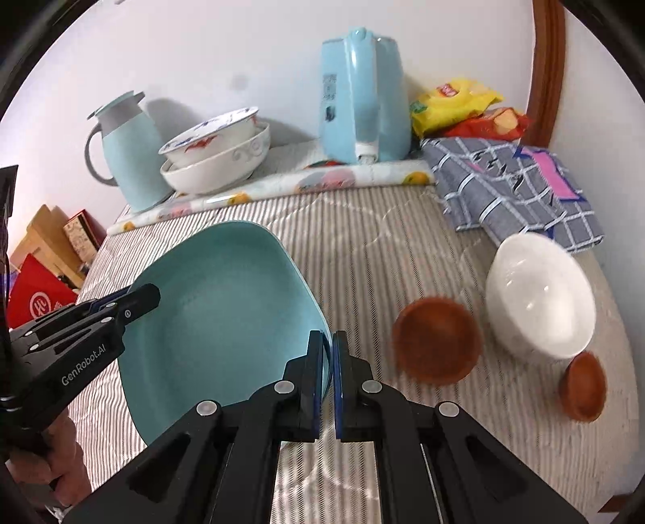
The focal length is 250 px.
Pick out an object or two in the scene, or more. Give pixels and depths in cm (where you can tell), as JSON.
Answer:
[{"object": "larger", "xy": [437, 341], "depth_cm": 18.7}, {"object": "checked towel", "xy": [520, 190], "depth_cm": 23.9}, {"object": "white bowl", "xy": [540, 298]}, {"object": "smaller", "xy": [585, 387]}]

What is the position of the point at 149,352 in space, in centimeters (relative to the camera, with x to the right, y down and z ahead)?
(-12.7, 5.5, 13.7)

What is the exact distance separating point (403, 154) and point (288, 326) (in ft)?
1.052

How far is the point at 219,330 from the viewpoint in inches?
5.63

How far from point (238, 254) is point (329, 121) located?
26.4 centimetres

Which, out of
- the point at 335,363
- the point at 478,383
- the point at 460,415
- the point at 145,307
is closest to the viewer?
the point at 460,415

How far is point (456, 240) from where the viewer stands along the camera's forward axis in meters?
0.255

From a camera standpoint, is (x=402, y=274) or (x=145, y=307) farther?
(x=402, y=274)

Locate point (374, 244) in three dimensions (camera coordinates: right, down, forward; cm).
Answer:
(5.1, -3.3, 26.6)

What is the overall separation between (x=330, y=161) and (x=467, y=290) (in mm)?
286

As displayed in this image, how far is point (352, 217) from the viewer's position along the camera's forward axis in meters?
0.292

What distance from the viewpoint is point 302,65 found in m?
0.322

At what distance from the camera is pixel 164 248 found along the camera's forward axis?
314mm

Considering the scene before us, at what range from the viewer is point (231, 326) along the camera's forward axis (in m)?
0.143

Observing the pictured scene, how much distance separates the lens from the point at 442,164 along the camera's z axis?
253 mm

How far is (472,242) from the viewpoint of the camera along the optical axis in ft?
0.823

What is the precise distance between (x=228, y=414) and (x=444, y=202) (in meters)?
0.306

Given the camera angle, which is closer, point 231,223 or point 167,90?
point 231,223
